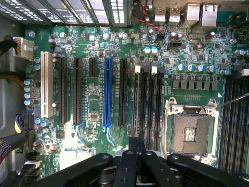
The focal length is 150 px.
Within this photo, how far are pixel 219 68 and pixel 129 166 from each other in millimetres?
190

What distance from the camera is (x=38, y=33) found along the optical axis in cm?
20.6

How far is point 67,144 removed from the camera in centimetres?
21.9

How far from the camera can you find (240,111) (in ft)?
0.69

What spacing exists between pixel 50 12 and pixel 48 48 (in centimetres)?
5.0

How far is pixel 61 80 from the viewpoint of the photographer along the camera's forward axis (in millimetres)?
204

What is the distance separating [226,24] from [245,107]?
115 mm

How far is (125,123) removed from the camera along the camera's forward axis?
0.21 metres

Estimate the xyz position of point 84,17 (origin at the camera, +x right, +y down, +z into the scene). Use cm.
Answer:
(-4.7, -9.3, 18.2)

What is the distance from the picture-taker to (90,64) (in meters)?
0.20

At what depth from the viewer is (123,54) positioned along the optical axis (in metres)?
0.21

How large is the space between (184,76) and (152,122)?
7.7 cm

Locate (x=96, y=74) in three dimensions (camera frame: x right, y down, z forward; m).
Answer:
(-0.037, -0.028, 0.206)

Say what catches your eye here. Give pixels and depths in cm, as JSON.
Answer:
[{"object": "empty CPU socket", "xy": [190, 132], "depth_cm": 21.3}, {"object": "motherboard", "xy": [96, 97], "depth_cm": 21.3}]

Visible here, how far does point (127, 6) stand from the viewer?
5.95 inches
